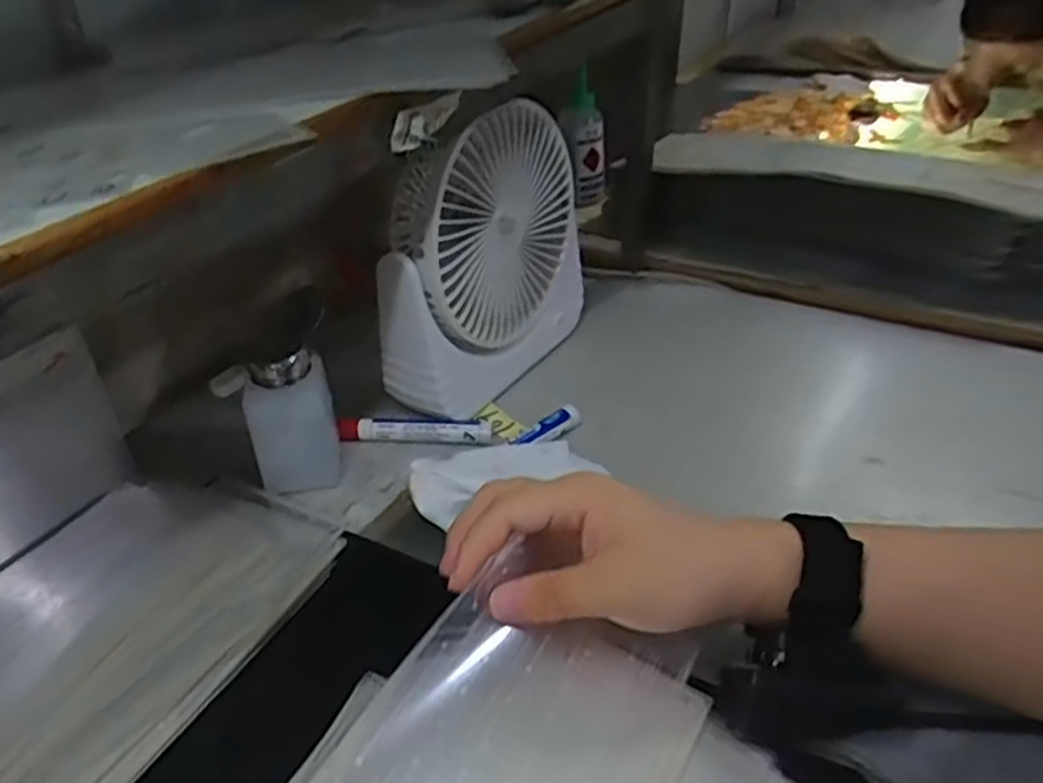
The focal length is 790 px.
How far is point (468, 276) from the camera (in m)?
0.56
